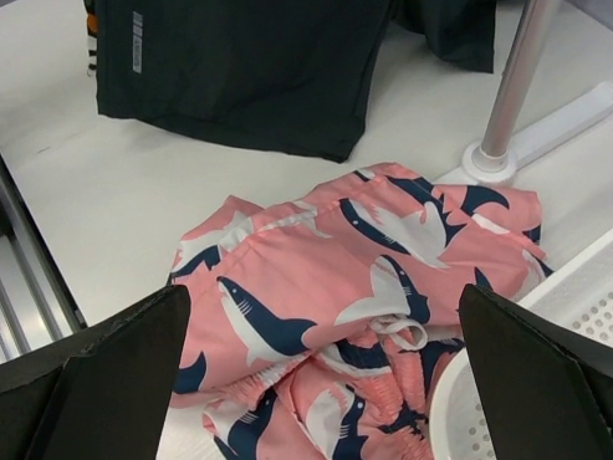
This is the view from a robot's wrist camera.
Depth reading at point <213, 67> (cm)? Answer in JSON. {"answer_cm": 49.0}
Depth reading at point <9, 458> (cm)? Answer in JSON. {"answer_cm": 6.8}
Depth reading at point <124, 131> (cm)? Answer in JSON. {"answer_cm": 57.4}
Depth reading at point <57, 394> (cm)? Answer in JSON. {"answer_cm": 8.0}
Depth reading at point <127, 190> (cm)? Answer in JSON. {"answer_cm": 53.4}
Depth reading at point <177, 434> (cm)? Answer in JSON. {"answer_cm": 41.2}
